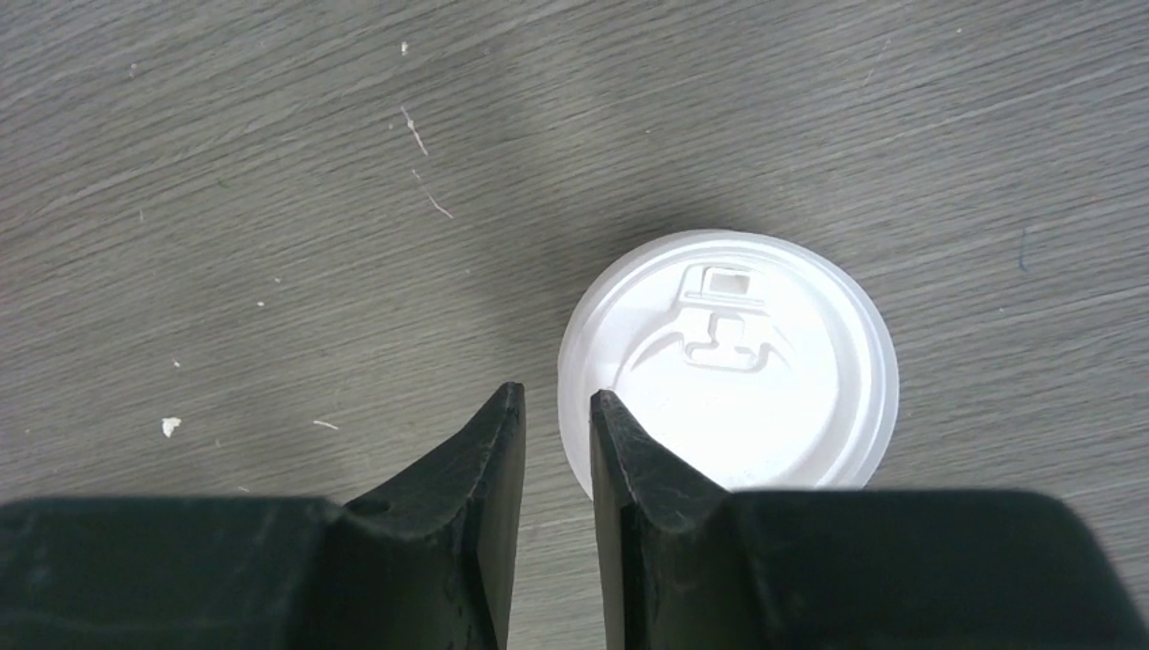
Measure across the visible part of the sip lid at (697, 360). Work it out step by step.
Actual size ≈ 9.6 cm
Edge pixels: (559, 365), (893, 355)
Size in the image = √((893 - 559)² + (365 - 355)²) = 334 px
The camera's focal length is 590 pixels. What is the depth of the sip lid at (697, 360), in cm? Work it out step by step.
Distance = focal length · actual size / size in the image = 590 · 9.6 / 334 = 17.0 cm
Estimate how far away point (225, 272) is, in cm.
21.0
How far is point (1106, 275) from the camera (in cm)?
18.3
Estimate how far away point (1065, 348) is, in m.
0.19
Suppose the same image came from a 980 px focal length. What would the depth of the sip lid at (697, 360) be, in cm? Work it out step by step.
Distance = focal length · actual size / size in the image = 980 · 9.6 / 334 = 28.2 cm
